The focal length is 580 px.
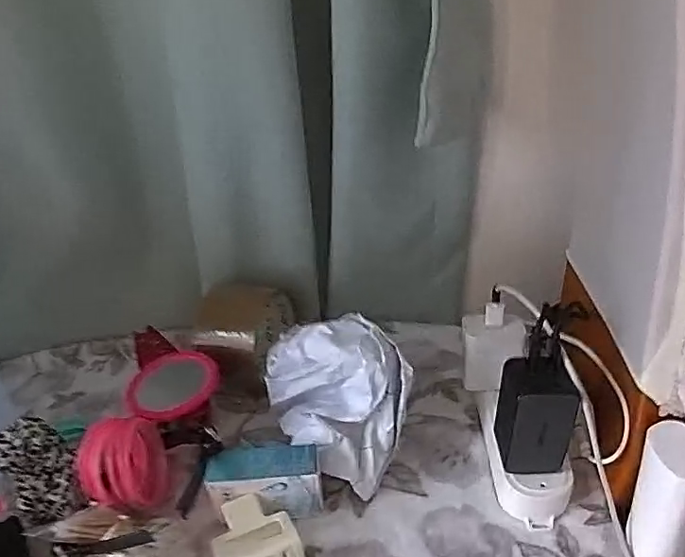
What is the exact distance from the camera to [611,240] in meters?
0.38

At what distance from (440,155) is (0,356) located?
0.48 meters

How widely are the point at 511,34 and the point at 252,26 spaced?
0.20 metres

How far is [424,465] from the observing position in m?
0.40

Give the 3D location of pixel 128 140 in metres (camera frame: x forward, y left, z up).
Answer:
(0.455, 0.170, 0.122)

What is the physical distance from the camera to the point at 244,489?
13.29 inches

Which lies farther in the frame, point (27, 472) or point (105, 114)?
point (105, 114)

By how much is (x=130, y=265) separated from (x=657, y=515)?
468 millimetres

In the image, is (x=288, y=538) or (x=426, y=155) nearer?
(x=288, y=538)

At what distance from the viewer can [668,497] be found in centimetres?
28.4

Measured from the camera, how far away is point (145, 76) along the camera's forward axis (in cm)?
42.1

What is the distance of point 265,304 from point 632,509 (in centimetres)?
30.6

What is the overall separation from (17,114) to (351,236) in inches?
11.58

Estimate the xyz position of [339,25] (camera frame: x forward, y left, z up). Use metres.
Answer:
(0.385, -0.004, 0.181)

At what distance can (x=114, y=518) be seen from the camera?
309 mm

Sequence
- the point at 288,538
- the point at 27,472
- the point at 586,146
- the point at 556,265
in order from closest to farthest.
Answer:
1. the point at 288,538
2. the point at 27,472
3. the point at 586,146
4. the point at 556,265

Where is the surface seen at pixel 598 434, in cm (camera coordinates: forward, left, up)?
(38.6, -18.9, -10.0)

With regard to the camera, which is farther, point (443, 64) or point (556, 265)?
point (556, 265)

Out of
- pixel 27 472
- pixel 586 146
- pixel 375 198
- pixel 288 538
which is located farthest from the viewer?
pixel 375 198

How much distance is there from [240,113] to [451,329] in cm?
27.7

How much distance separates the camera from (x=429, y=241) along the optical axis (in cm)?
51.4

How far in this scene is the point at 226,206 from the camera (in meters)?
0.46

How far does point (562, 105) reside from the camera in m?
0.45
